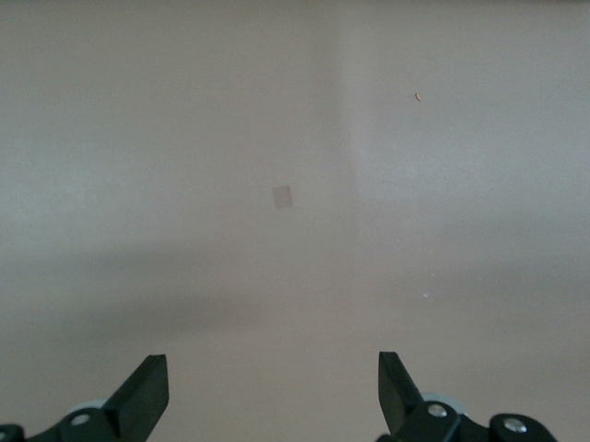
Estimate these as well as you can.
Estimate how far from the lens the spot at pixel x=44, y=386 is.
(A) 47.6 centimeters
(B) 77.8 centimeters
(C) 207.8 centimeters
(D) 127.1 centimeters
Answer:
A
Estimate how far from the lens the spot at pixel x=194, y=405 is.
(A) 49.3 centimeters
(B) 22.8 centimeters
(C) 106.2 centimeters
Answer:
A
Estimate how far from the lens the spot at pixel x=377, y=411 is.
(A) 51.2 centimeters
(B) 7.2 centimeters
(C) 13.8 centimeters
(D) 26.6 centimeters
Answer:
A
Estimate how far from the lens the spot at pixel x=545, y=28 is.
(A) 76.9 centimeters
(B) 29.7 centimeters
(C) 123.7 centimeters
(D) 47.8 centimeters
Answer:
D
Estimate how far from the lens the spot at pixel x=28, y=188 is.
(A) 26.7 centimeters
(B) 15.8 centimeters
(C) 45.2 centimeters
(D) 9.3 centimeters
Answer:
C
Estimate how far from the lens the spot at pixel x=320, y=14 is.
(A) 10.5 centimeters
(B) 21.9 centimeters
(C) 45.7 centimeters
Answer:
C
Next, the distance between the spot at pixel x=44, y=386 and the spot at pixel x=509, y=293.
(A) 46.0 centimeters
(B) 65.5 centimeters
Answer:
B
Compute the norm of the vector from the spot at pixel x=377, y=411 to the spot at pixel x=194, y=405.
(A) 25.9 centimeters
(B) 52.9 centimeters
(C) 220.5 centimeters
(D) 108.0 centimeters
Answer:
A
